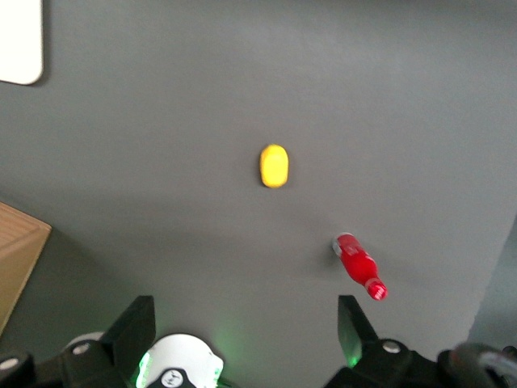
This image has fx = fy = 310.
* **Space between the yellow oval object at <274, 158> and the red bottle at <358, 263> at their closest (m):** 0.164
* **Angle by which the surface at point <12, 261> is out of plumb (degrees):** 1
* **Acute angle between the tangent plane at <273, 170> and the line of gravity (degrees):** 85
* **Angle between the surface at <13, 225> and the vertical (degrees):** 0
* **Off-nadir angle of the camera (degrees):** 16
